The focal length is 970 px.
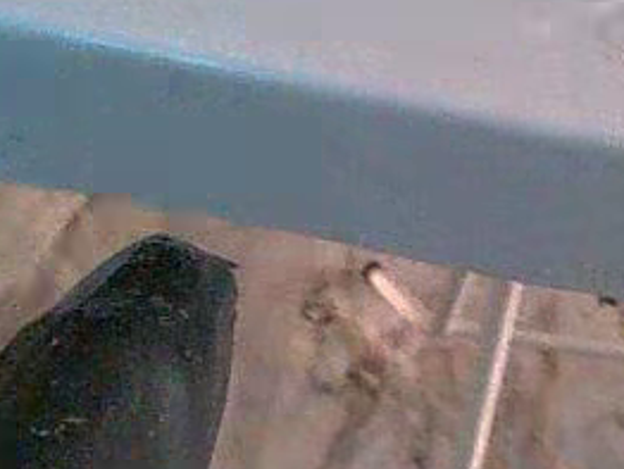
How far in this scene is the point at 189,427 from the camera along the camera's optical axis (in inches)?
3.49

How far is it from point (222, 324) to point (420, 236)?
12.1 centimetres

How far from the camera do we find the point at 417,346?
1136mm

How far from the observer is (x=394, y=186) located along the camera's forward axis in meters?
0.210

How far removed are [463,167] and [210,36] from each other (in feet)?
0.195

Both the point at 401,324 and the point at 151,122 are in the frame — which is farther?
the point at 401,324

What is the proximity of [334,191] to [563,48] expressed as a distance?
0.062 metres

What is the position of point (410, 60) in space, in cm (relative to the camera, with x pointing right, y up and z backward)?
(2.1, 3.7, -20.5)

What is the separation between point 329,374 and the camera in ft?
3.602

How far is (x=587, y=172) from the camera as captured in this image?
0.649 feet

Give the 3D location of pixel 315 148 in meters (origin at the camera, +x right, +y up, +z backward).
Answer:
(0.001, 0.018, -0.209)

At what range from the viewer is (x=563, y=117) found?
0.195 meters

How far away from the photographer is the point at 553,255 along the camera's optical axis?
0.212m

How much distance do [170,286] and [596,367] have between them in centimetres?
109.3

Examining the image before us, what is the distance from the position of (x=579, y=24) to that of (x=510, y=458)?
33.94 inches

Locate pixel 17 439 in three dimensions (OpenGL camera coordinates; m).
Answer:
(-0.019, -0.014, -0.068)

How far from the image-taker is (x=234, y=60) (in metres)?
0.203

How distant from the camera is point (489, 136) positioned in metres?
0.198

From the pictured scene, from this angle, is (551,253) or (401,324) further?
(401,324)

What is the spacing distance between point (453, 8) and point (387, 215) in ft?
0.174

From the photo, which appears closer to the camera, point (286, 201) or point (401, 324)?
point (286, 201)
